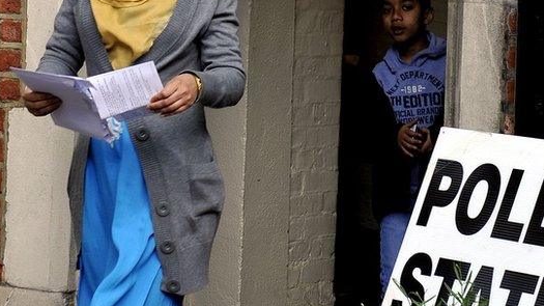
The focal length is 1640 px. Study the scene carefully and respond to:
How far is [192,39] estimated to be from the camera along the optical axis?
4.67 m

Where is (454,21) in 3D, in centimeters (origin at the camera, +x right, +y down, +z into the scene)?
(57, -41, 514)

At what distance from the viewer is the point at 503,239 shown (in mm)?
4263

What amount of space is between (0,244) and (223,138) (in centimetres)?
144

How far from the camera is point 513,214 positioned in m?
4.26

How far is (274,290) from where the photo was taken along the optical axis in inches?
286

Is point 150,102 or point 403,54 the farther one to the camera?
point 403,54

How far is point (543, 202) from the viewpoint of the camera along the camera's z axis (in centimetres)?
423

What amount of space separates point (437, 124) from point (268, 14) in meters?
1.12

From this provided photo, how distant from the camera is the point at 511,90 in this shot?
506 cm

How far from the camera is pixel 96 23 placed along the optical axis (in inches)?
186

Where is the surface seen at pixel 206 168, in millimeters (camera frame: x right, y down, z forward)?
(-189, 45, 4758)

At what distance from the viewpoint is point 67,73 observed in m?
4.83

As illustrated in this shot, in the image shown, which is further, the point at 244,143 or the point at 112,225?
the point at 244,143

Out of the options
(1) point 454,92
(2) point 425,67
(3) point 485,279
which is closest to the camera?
(3) point 485,279

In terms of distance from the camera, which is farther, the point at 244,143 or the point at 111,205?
the point at 244,143

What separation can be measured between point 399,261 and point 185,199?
683 millimetres

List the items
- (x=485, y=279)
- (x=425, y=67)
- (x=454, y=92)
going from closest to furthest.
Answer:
1. (x=485, y=279)
2. (x=454, y=92)
3. (x=425, y=67)

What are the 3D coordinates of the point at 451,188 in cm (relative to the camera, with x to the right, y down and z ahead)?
(48, 9, 436)

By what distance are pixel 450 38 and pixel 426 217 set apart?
3.18ft

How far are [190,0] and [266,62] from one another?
7.81ft

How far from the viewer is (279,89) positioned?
23.4ft

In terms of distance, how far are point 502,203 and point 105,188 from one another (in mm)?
1181
